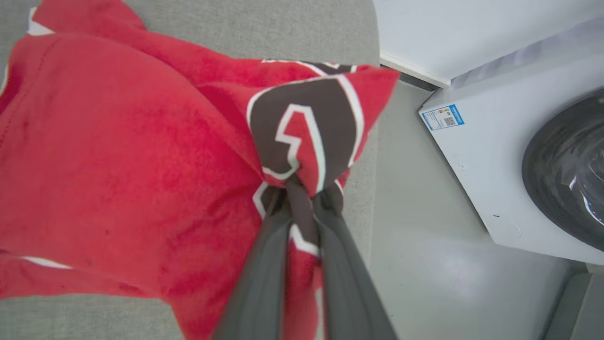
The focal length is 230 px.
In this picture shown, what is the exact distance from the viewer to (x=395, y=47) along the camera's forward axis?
62.0 cm

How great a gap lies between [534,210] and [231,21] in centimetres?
107.8

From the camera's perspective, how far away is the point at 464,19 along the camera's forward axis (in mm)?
507

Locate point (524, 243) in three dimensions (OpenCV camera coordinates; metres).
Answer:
(0.899, 0.318, 0.872)

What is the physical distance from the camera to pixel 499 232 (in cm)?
93.2

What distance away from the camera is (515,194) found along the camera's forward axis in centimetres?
78.0

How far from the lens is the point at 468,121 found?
0.730 m

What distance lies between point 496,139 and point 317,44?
30.54 inches

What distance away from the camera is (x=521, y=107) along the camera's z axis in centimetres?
59.4

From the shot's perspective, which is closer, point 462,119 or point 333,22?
point 333,22

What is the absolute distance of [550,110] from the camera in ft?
1.818

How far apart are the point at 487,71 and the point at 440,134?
231mm

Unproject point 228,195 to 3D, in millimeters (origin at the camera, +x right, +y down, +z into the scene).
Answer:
(-38, 16, 120)

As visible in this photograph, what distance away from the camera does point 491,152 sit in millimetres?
747

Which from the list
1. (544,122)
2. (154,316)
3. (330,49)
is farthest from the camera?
(544,122)

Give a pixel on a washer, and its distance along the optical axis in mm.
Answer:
(509, 156), 712 mm

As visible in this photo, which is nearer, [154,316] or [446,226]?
[154,316]

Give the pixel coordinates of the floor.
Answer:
[424, 259]

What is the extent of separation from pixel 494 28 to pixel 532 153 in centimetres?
37.5
